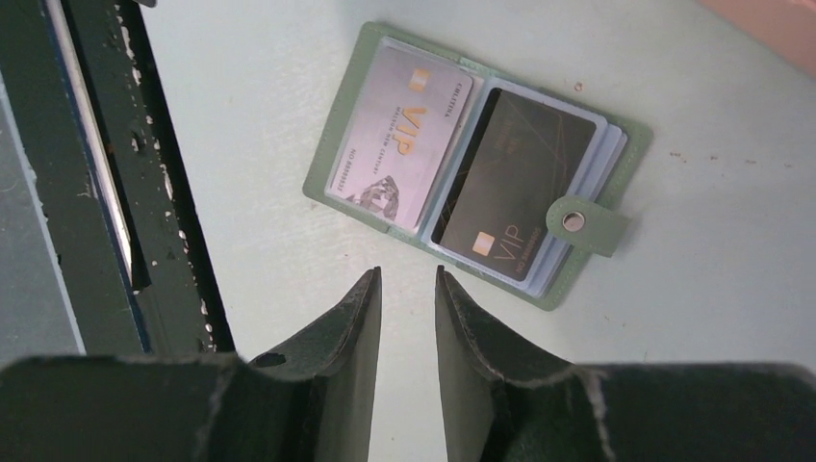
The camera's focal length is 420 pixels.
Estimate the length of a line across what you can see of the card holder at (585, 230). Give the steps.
Real size ~ 16.6 cm
Edges: (329, 115), (625, 228)
Size in pixels = sqrt((625 - 329)**2 + (228 - 115)**2) = 317 px
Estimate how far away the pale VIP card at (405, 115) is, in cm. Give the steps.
Real size ~ 8.7 cm
Edges: (369, 210), (428, 57)
Size in pixels = sqrt((428 - 369)**2 + (210 - 57)**2) = 164 px
Distance = focal length * real size / size in pixels = 420 * 8.7 / 164 = 22.3 cm
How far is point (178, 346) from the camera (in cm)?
29.5
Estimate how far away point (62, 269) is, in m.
0.31
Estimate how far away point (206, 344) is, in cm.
28.8
